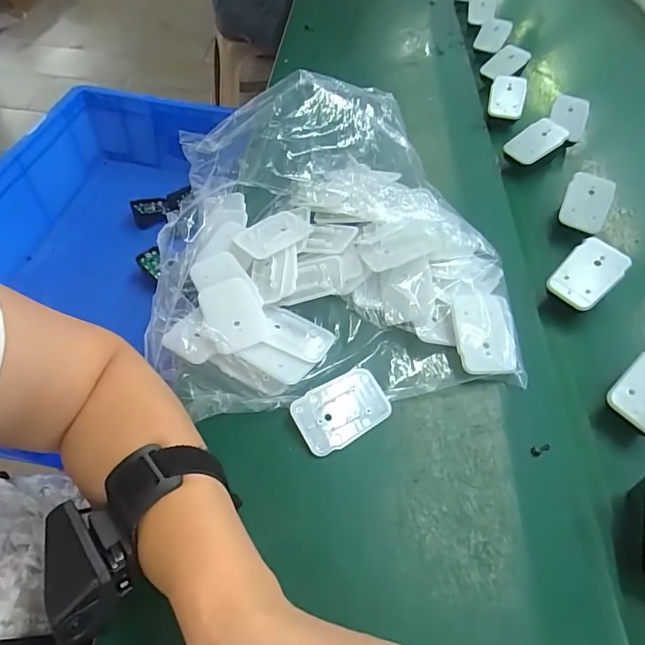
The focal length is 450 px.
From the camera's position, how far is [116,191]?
769 mm

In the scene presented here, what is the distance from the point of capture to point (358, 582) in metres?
0.272

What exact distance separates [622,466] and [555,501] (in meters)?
0.069

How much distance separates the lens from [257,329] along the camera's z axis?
36.1cm

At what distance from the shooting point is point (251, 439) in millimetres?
323

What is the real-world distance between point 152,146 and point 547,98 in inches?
25.49

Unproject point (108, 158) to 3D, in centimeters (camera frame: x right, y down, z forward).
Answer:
(-41.0, -31.5, 85.8)

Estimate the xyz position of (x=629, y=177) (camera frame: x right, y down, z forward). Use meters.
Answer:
(1.174, -0.558, 1.764)

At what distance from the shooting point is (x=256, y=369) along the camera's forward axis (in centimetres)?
34.3

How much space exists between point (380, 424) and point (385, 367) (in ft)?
0.160

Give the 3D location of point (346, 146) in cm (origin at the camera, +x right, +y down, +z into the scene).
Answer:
(2.2, -16.3, 42.0)

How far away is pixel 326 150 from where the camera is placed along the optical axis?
1.359 ft

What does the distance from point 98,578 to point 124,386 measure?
0.110m

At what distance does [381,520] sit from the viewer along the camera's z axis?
0.294 metres

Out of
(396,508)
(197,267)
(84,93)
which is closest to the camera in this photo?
(396,508)

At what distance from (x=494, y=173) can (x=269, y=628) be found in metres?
0.506

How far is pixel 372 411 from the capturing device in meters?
0.339

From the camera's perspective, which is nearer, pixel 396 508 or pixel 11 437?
pixel 11 437

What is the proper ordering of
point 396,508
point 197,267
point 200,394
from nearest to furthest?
1. point 396,508
2. point 200,394
3. point 197,267

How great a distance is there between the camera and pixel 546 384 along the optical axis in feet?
1.197

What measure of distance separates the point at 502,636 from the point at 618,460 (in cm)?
15.6

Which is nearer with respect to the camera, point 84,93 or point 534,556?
point 534,556

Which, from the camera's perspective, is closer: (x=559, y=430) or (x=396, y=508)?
(x=396, y=508)
